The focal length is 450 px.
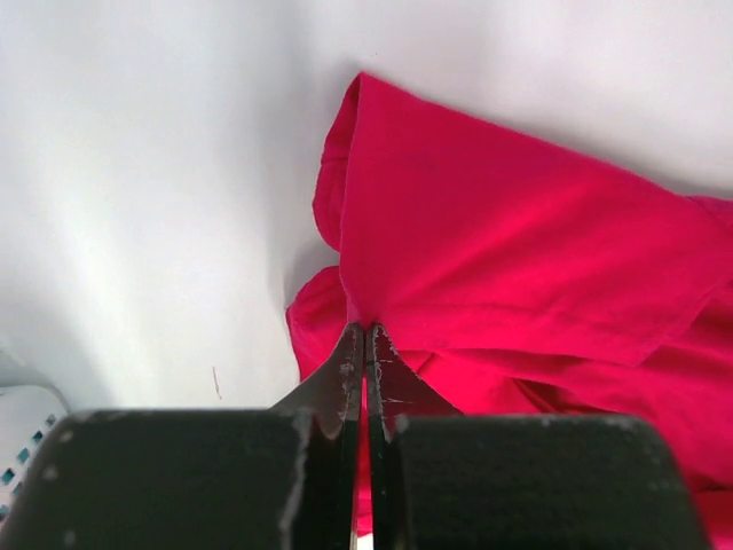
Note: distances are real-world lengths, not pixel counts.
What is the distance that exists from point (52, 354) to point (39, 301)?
0.124ft

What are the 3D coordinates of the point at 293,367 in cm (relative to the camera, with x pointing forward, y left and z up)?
(26.1, 4.5, -5.2)

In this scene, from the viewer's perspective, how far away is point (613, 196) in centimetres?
18.8

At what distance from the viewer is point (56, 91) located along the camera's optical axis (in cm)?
20.2

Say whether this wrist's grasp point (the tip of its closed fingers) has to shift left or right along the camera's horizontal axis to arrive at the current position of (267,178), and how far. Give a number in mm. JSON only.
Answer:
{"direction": "left", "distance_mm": 47}

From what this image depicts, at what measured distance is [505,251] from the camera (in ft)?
0.63

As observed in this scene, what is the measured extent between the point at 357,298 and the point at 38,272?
197mm

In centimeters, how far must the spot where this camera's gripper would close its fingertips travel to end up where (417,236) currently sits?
5.5

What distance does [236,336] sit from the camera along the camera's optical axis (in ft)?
0.83

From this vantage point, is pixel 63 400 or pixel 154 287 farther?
pixel 63 400

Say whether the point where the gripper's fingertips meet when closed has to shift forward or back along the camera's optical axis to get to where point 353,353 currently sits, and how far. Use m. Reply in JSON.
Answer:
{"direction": "back", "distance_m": 0.038}

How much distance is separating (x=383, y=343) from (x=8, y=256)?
0.24 m

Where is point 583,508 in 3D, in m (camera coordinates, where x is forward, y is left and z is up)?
(0.030, -0.015, -0.016)

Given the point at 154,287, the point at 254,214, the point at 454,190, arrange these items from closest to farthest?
1. the point at 454,190
2. the point at 254,214
3. the point at 154,287

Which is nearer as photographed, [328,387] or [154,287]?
[328,387]

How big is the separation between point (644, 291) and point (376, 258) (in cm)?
12.4

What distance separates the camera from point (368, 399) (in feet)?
0.28

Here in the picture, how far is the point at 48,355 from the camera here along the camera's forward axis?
27.3 cm

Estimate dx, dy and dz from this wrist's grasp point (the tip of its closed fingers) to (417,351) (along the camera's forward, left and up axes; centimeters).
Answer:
(6.5, -2.4, -1.7)

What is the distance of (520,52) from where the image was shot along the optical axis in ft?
0.58

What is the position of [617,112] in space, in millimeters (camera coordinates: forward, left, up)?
(184, -103, 69)

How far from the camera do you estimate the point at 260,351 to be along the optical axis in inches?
10.14

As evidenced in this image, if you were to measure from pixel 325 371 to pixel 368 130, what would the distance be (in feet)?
0.39

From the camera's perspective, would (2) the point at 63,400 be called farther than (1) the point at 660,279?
Yes

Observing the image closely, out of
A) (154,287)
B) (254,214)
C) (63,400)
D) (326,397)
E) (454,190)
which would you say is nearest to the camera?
(326,397)

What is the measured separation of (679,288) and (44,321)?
33.8 centimetres

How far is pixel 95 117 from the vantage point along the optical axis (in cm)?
20.5
